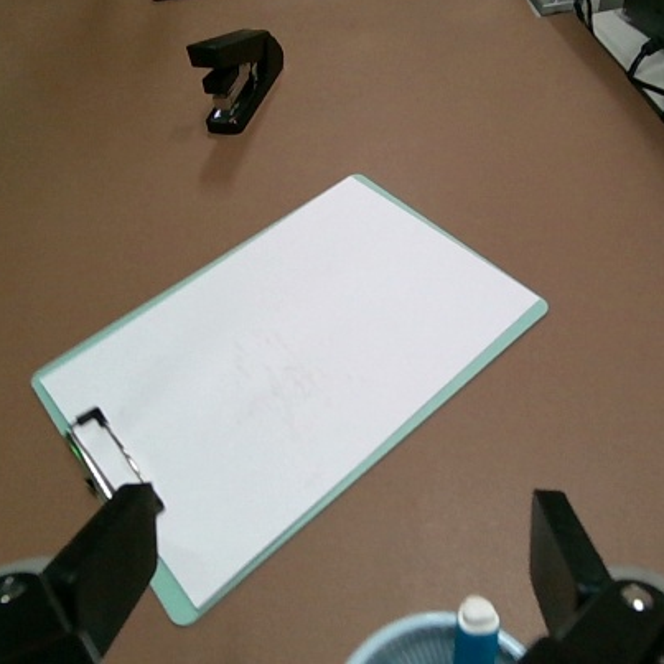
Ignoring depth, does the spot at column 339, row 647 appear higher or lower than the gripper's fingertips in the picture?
Lower
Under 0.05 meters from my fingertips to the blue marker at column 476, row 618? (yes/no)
No
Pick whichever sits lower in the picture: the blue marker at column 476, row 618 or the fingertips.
The blue marker at column 476, row 618
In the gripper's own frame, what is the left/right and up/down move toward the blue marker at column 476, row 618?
0.042 meters to the right, then 0.070 meters down
